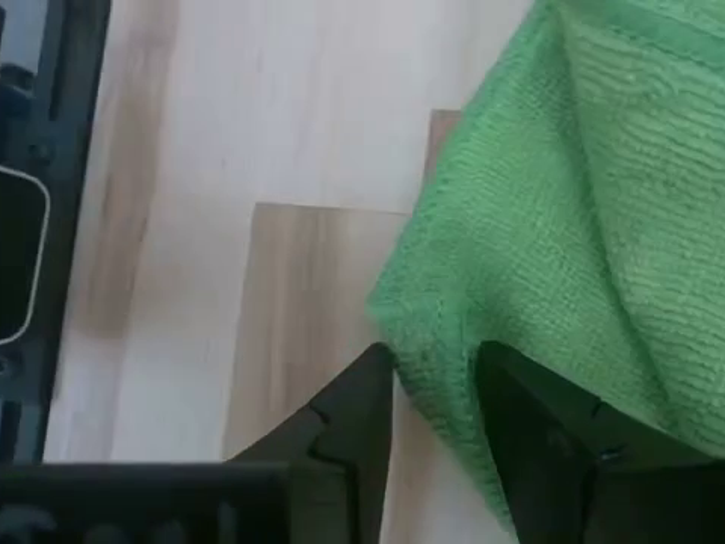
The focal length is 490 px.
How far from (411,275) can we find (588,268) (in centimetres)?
3.9

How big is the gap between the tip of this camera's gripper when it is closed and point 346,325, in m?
0.024

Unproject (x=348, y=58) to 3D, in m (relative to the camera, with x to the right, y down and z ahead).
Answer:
(-0.004, -0.055, 0.126)

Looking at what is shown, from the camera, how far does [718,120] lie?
0.095 meters

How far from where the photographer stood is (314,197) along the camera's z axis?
0.125m

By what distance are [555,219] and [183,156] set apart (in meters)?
0.098

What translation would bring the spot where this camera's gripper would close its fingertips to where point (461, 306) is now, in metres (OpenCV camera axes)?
(0.006, -0.011, 0.001)

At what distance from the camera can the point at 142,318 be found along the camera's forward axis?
13.5 centimetres

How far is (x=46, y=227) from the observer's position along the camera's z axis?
0.131m

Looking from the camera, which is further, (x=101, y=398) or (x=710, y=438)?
(x=101, y=398)

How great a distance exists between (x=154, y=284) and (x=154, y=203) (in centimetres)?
2.2

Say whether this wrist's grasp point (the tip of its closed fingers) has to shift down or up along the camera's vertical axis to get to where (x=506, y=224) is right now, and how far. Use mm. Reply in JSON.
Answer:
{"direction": "up", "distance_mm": 30}

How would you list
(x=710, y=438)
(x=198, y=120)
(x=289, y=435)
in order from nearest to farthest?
1. (x=289, y=435)
2. (x=710, y=438)
3. (x=198, y=120)

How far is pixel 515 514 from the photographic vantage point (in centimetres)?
8.3

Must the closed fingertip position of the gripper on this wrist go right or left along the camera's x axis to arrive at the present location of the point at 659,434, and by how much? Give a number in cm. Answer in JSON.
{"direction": "right", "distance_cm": 2.3}

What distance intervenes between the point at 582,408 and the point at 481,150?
0.206ft

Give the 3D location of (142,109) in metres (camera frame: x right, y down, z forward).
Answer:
(-0.062, -0.046, 0.141)

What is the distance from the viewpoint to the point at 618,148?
0.101 metres

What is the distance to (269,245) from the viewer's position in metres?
0.127

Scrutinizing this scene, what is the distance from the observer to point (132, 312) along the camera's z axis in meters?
0.136

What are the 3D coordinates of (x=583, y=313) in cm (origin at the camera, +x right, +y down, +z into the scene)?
(4.8, 0.9, 10.4)

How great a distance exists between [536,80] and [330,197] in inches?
2.20

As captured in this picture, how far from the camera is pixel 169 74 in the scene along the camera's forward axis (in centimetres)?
13.9

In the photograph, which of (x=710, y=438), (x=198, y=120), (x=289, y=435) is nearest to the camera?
(x=289, y=435)

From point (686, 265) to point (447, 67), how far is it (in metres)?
0.070

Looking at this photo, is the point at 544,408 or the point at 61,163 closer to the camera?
the point at 544,408
